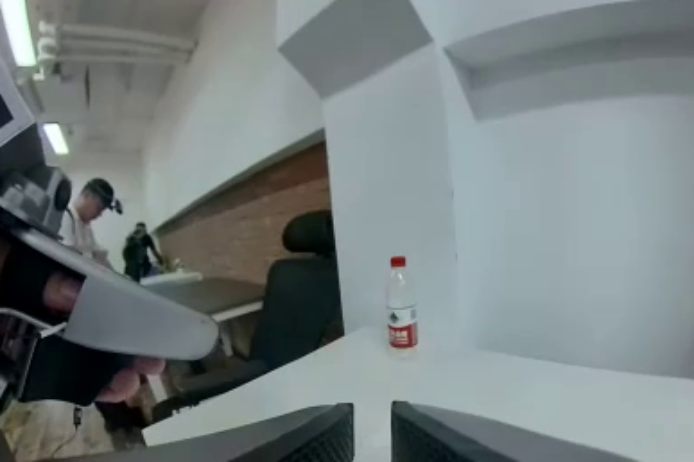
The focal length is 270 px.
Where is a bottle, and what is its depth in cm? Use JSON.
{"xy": [400, 294], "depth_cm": 52.9}
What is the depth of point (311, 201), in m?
1.168
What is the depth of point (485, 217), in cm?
66.7
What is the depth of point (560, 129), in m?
0.526
